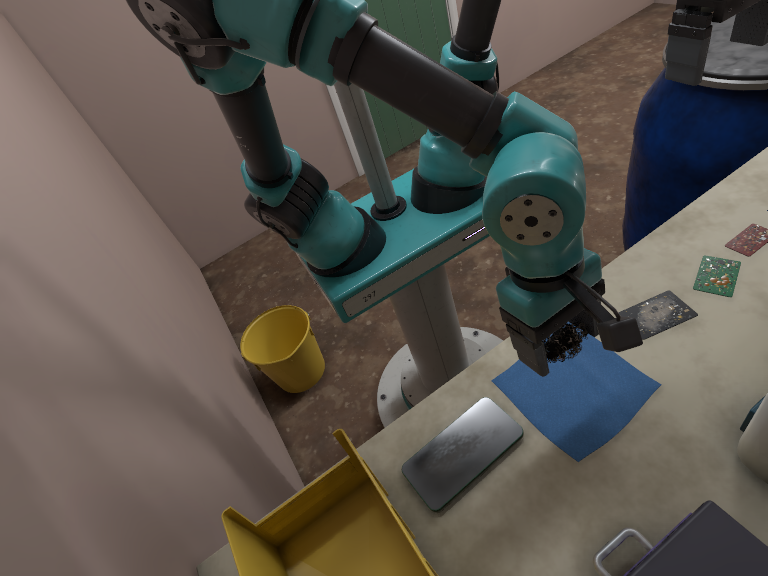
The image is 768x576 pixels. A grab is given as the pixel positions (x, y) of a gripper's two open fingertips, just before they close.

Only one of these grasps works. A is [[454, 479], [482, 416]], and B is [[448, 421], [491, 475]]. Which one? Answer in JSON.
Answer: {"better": "B", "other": "too_narrow"}

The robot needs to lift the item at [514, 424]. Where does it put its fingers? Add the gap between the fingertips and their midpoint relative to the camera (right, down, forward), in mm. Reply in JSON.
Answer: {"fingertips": [[439, 427], [488, 480]], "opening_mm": 90, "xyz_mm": [98, 206, 574]}

